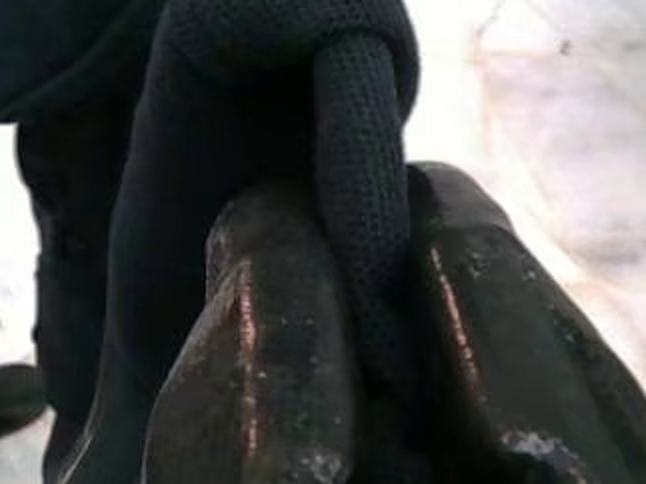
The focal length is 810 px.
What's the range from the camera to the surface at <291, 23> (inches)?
3.0 inches

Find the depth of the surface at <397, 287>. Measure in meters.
0.070 meters

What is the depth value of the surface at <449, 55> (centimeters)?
108.8 centimeters

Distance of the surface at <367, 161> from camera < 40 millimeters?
no

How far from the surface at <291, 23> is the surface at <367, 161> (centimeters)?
1.5 centimeters

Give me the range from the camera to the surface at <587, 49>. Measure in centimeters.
116.9 centimeters

